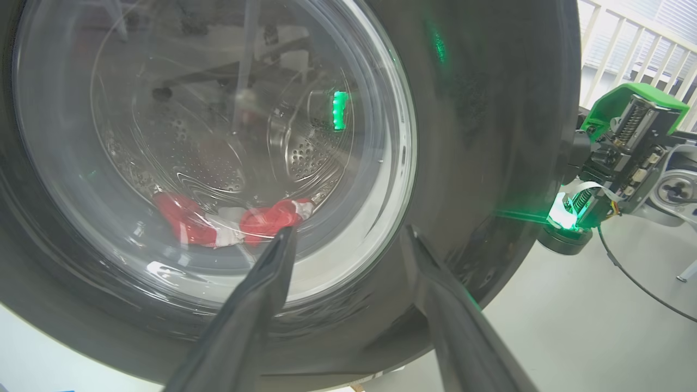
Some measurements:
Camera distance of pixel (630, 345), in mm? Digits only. 704
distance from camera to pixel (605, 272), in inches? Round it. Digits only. 40
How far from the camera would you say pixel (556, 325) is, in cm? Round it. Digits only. 74
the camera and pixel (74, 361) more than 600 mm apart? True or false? False.
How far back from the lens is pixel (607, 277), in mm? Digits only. 983
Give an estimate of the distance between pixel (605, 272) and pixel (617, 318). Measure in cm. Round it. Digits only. 30
